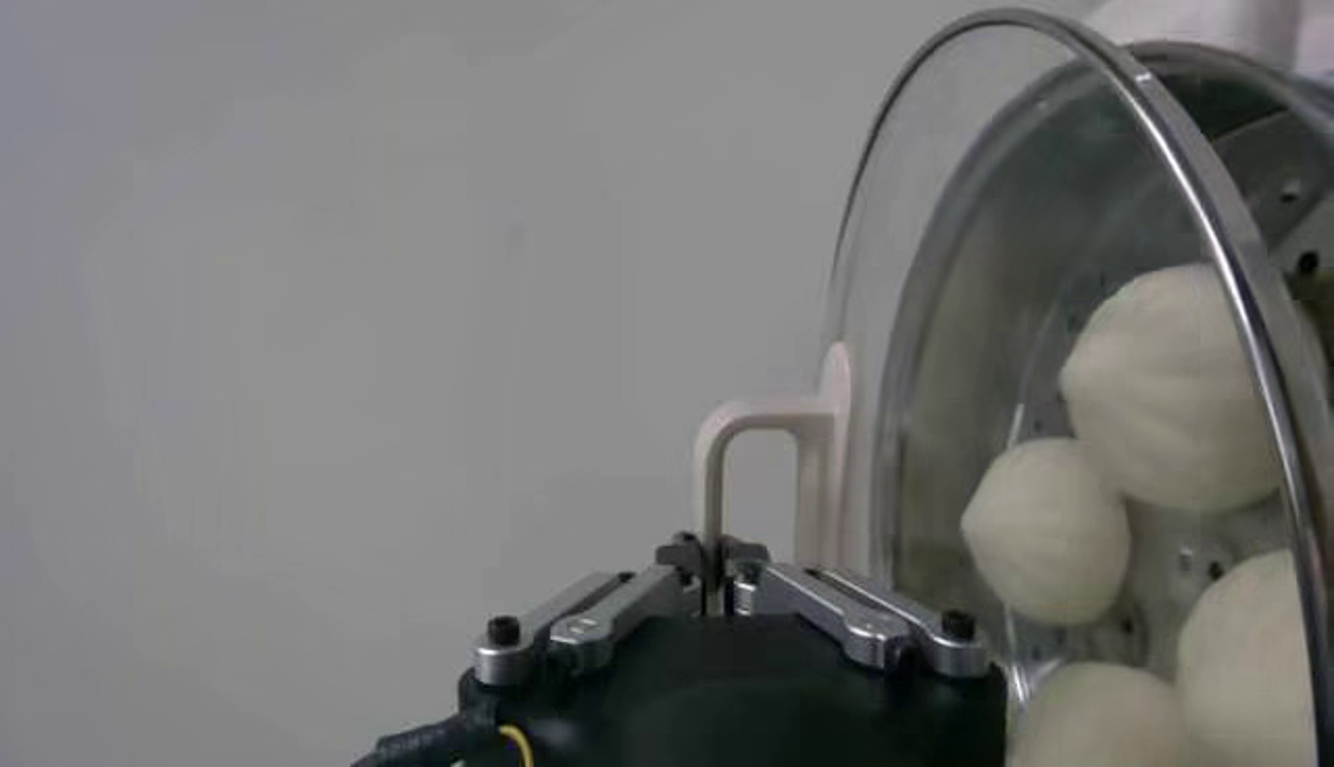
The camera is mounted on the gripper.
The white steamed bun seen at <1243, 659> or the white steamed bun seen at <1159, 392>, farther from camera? The white steamed bun seen at <1159, 392>
